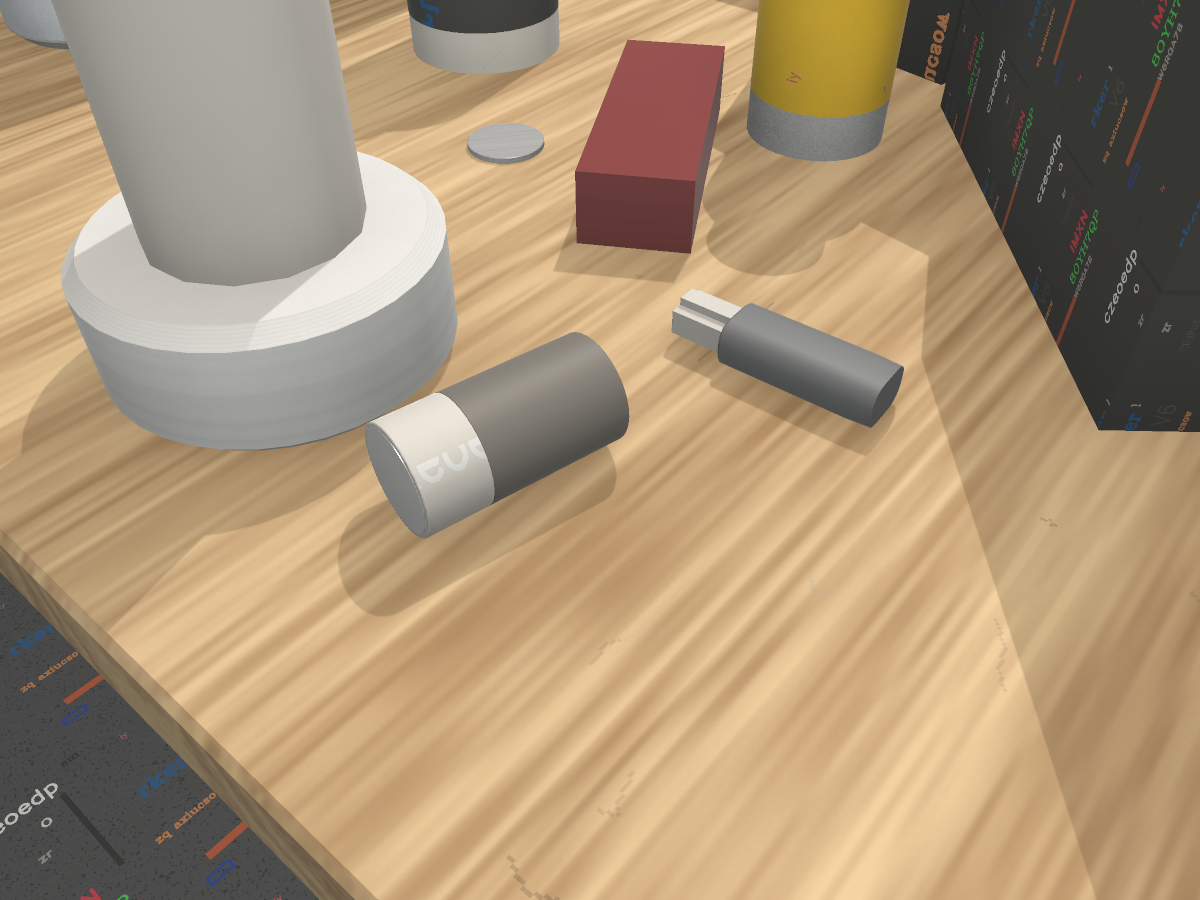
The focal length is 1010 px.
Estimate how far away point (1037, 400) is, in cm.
24.0
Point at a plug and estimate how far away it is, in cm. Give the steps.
Position in the image: (791, 356)
Edge pixels: (676, 309), (893, 399)
Size in pixels = √((893 - 676)² + (399 - 309)²) = 235 px
True size ≈ 5.7 cm
Distance from the camera = focal length · true size / size in pixels = 1010 · 5.7 / 235 = 24.5 cm
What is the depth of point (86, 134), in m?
0.342
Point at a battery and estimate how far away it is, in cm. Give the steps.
Position in the image: (497, 432)
Edge pixels: (382, 488), (616, 370)
Size in pixels = √((616 - 382)² + (488 - 370)²) = 262 px
True size ≈ 5.4 cm
Distance from the camera = focal length · true size / size in pixels = 1010 · 5.4 / 262 = 20.8 cm
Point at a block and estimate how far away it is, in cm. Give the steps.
Position in the image: (650, 148)
Edge pixels: (590, 132), (709, 156)
Size in pixels = √((709 - 590)² + (156 - 132)²) = 121 px
True size ≈ 3.5 cm
Distance from the camera = focal length · true size / size in pixels = 1010 · 3.5 / 121 = 29.2 cm
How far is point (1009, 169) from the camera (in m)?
0.288
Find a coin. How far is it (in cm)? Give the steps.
Position in the image: (505, 143)
Edge pixels: (467, 143), (543, 143)
Size in pixels = 543 - 467 = 76 px
True size ≈ 2.5 cm
Distance from the camera = focal length · true size / size in pixels = 1010 · 2.5 / 76 = 33.2 cm
